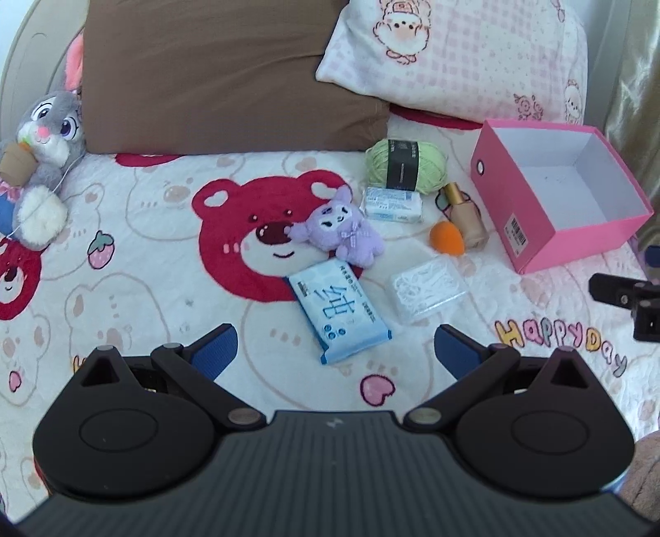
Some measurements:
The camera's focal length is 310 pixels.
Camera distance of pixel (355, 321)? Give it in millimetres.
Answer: It's 336 millimetres away.
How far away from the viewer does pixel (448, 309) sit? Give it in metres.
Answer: Roughly 0.356 metres from the viewpoint.
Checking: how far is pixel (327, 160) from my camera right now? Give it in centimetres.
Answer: The depth is 48.2 centimetres.
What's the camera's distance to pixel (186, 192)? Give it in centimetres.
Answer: Roughly 46.0 centimetres.
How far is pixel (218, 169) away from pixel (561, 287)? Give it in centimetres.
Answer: 56.9 centimetres
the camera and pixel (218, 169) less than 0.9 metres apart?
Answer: Yes.
